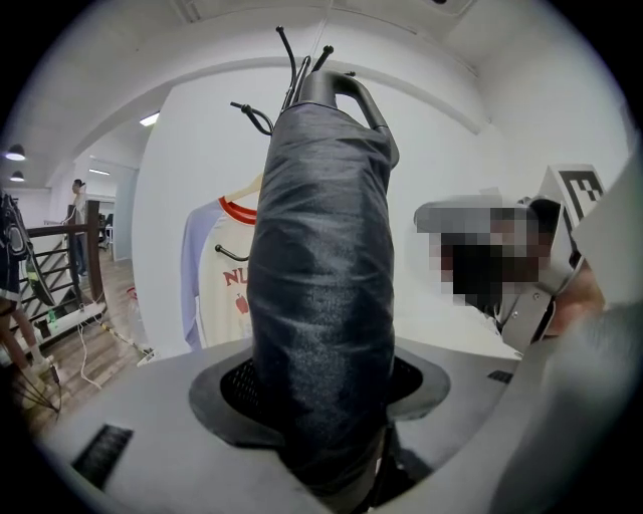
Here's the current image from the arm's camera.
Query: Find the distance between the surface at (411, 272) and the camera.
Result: 63.3 cm.
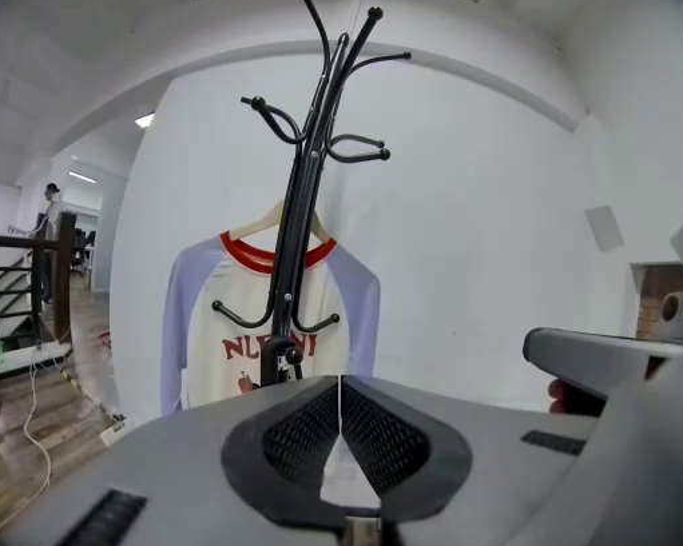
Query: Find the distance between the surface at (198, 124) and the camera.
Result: 68.4 cm.
